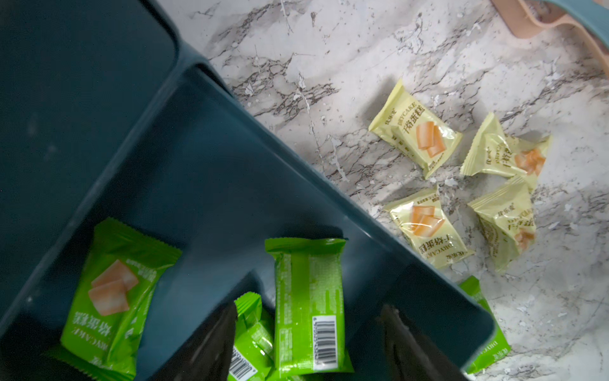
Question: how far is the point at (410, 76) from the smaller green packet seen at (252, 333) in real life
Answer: 230 mm.

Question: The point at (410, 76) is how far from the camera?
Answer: 188 mm.

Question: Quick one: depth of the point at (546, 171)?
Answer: 213 mm.

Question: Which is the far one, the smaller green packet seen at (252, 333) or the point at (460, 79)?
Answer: The point at (460, 79).

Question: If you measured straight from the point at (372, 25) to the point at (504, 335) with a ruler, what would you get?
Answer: 312 mm.

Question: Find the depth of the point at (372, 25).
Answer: 181 mm.

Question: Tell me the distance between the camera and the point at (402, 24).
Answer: 183 mm.

